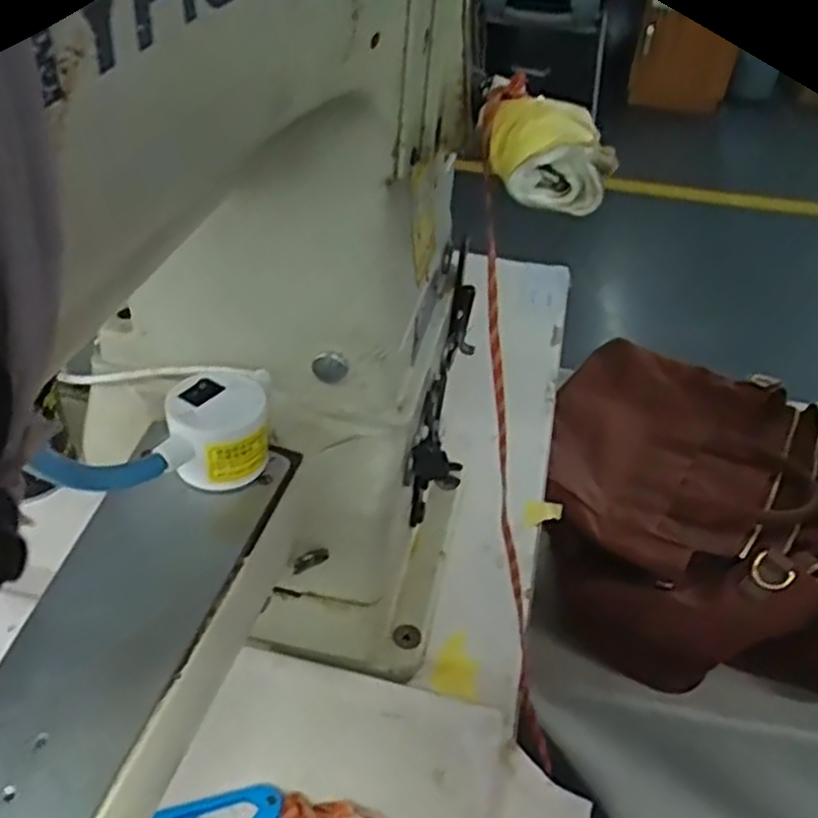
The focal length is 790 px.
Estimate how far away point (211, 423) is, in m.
0.28
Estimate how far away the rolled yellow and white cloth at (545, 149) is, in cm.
27.0
